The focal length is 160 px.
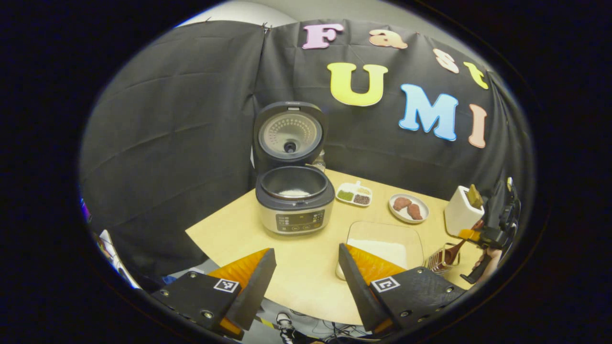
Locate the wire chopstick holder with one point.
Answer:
[442, 258]

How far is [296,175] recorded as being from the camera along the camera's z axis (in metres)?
0.569

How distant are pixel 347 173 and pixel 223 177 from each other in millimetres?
814

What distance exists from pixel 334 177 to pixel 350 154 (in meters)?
0.184

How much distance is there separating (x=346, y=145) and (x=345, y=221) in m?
0.520

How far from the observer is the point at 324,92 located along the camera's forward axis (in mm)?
783

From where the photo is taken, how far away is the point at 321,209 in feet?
1.300

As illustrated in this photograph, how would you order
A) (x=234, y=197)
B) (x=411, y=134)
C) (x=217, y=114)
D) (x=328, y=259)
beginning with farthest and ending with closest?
(x=234, y=197) → (x=217, y=114) → (x=411, y=134) → (x=328, y=259)

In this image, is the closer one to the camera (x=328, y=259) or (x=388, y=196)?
(x=328, y=259)

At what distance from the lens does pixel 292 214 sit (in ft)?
1.245

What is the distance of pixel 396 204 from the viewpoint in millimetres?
593

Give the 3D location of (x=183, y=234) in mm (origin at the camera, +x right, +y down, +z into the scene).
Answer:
(-834, 453, 711)

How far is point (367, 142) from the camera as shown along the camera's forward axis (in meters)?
0.799

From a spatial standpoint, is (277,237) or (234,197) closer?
(277,237)

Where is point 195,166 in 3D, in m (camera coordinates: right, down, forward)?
(-0.672, -0.060, 0.746)

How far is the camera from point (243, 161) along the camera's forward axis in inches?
40.40

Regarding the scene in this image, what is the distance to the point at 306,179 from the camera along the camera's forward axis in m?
0.567

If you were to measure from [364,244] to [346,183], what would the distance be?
413 millimetres
